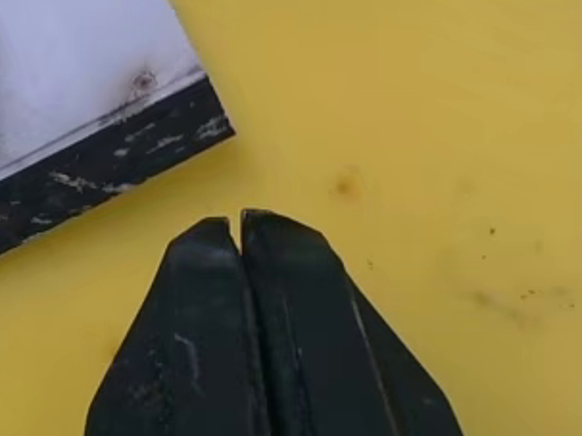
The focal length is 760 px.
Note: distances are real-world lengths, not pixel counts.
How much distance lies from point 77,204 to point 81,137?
0.01 metres

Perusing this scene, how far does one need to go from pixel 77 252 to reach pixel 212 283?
0.168 feet

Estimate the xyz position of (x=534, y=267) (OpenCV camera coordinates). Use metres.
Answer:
(0.039, 0.008, 0.129)

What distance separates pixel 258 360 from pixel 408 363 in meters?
0.01

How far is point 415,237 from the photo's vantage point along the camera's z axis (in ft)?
0.42

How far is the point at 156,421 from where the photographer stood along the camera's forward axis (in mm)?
65

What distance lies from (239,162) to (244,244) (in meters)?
0.04

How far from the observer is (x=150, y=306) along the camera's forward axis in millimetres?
76

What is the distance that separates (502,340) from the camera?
12.3 cm

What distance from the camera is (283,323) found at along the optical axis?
0.07 metres

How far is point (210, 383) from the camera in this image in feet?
0.22

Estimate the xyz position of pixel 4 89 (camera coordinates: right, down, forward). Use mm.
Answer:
(-45, -20, 110)

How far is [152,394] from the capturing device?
0.220ft

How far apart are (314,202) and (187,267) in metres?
0.05

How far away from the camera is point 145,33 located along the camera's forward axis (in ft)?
0.37

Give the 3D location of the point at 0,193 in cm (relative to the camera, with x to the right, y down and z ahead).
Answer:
(-4.5, -0.4, 11.1)

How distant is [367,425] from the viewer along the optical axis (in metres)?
0.07
